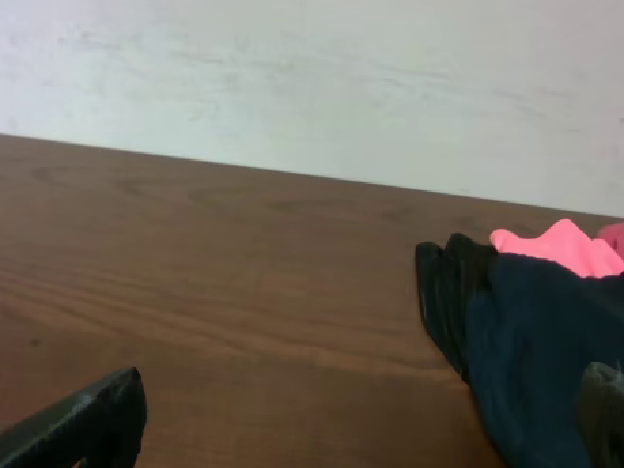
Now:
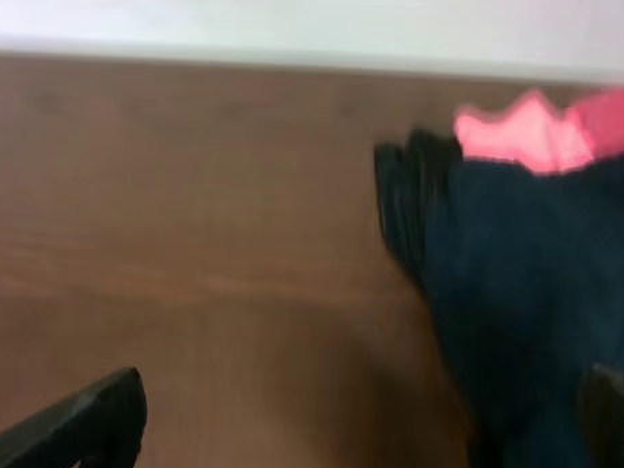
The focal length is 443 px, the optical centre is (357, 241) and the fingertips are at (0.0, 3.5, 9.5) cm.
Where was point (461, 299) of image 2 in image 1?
[504, 375]
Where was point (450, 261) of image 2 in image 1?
[492, 342]
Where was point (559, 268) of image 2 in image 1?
[605, 354]
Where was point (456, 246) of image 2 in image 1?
[497, 329]
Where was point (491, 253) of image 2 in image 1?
[534, 336]
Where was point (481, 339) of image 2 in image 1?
[528, 412]
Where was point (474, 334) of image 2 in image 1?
[519, 408]
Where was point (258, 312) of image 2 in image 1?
[297, 371]
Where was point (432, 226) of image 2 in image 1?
[473, 311]
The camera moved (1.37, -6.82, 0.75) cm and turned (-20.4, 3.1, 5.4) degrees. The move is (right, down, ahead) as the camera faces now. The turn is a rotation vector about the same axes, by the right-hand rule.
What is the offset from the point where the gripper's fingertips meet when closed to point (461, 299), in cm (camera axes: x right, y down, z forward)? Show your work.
Same point in image 1: (504, 375)
Lens distortion: small
Without the rotation = (504, 375) rotated by (20.4, -3.1, -5.4) degrees = (477, 200)
Shift in y = 200 - 299 = -99 px
Pixels from centre = 200 - 241 = -41 px
Depth = (focal length × move down - pixels from centre × move ahead) / shift = (443 × (-6.82) - (-41) × 0.75) / (-99) = (-3021.26 - (-30.75)) / (-99) = -2990.51 / (-99) = 30.2 cm
Right of the camera = (x - centre x) × depth / focal length = (461 - 357) × 30.2 / 443 = 7.1 cm
Down from the camera = (y - centre y) × depth / focal length = (299 - 241) × 30.2 / 443 = 4.0 cm
Offset = (right, down, depth) - fingertips = (7.1, 4.0, 30.2) - (0.0, 3.5, 9.5) = (7.1, 0.5, 20.7) cm
Between the fingers? no
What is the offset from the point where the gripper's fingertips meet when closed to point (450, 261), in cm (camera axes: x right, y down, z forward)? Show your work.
Same point in image 1: (492, 342)
Lens distortion: small
Without the rotation = (492, 342) rotated by (20.4, -3.1, -5.4) degrees = (466, 170)
Shift in y = 170 - 261 = -91 px
Pixels from centre = 170 - 241 = -71 px
Depth = (focal length × move down - pixels from centre × move ahead) / shift = (443 × (-6.82) - (-71) × 0.75) / (-91) = (-3021.26 - (-53.25)) / (-91) = -2968.01 / (-91) = 32.6 cm
Right of the camera = (x - centre x) × depth / focal length = (450 - 357) × 32.6 / 443 = 6.8 cm
Down from the camera = (y - centre y) × depth / focal length = (261 - 241) × 32.6 / 443 = 1.5 cm
Offset = (right, down, depth) - fingertips = (6.8, 1.5, 32.6) - (0.0, 3.5, 9.5) = (6.8, -2.0, 23.1) cm
Between the fingers? no
